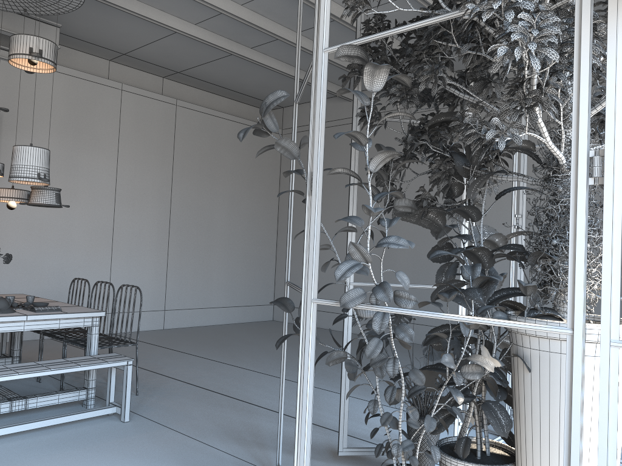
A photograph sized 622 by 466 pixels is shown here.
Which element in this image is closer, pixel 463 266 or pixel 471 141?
pixel 471 141

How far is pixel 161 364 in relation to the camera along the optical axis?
20.3 feet

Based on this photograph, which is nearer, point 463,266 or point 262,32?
point 463,266

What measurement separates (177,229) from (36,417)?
521 centimetres

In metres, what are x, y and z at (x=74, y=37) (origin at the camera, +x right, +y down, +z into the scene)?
(-3.43, -2.83, 7.80)

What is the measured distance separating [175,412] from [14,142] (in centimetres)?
482

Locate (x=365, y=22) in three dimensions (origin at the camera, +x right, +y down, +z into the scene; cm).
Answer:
(31, -118, 300)

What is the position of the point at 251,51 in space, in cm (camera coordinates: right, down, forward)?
(-87, -266, 789)

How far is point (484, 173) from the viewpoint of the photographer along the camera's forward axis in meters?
2.89

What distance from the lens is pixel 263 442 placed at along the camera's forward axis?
12.4ft

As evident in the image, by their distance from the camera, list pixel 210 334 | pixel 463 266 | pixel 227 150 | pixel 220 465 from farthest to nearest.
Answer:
pixel 227 150 > pixel 210 334 > pixel 220 465 > pixel 463 266

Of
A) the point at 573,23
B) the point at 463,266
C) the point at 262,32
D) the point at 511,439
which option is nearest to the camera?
the point at 573,23

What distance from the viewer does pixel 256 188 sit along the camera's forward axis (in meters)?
10.4

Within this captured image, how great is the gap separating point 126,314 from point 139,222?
4.74 ft

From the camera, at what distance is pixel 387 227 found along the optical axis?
7.27 ft

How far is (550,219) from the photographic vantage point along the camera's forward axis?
2.71 meters

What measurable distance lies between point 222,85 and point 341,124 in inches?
89.6

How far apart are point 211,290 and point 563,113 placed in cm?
786

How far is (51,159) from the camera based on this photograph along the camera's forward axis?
7568mm

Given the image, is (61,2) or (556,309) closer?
(556,309)

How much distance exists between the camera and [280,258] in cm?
1078

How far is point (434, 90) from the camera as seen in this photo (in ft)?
8.24

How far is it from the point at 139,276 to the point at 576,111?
7.85 m
